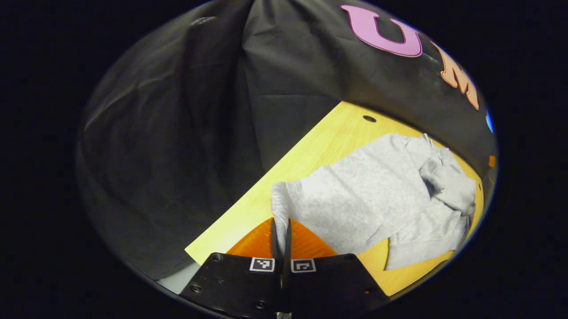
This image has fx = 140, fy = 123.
[request] Which has the larger depth value, the grey sweatshirt at [372, 199] or the sleeve cuff at [279, 208]?
[reply] The grey sweatshirt
[request] How far does the yellow worktop at [328, 141] lie from the point of view of this shot? Roughly is fine.
[reply] 32 centimeters
[request] How far away from the viewer does the spot at [172, 199] sit? Roughly is fine.
[reply] 34 centimeters
[request] Out of the spot at [245, 196] and the spot at [340, 234], which one is the farther away?
[reply] The spot at [245, 196]
